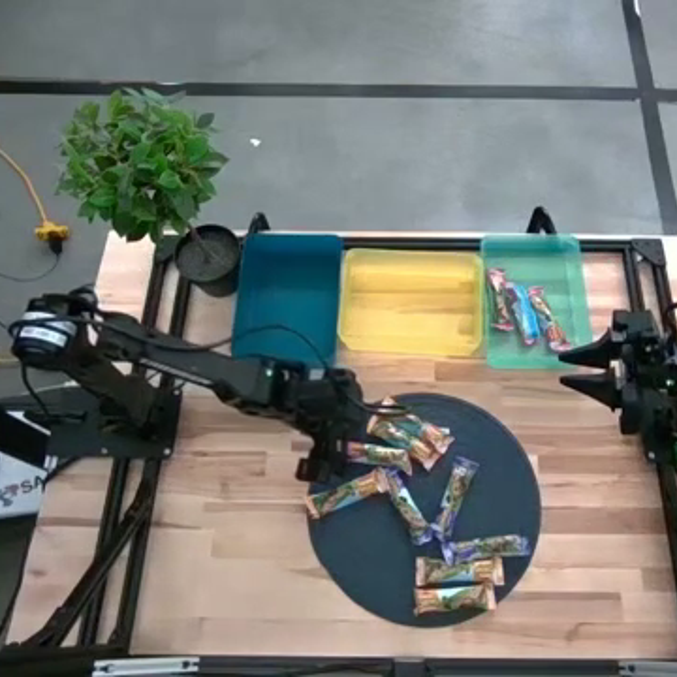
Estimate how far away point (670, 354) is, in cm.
76.1
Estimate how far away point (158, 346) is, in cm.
70.2
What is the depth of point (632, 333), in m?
0.735
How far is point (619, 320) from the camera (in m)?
0.827
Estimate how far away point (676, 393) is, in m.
0.929
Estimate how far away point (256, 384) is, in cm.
76.7
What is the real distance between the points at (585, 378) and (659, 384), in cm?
9.1
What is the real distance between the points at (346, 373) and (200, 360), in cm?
26.3
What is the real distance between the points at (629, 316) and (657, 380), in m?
0.090
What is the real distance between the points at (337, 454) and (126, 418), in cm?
31.8
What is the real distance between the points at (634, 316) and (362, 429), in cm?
40.0
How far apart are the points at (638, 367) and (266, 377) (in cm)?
47.5
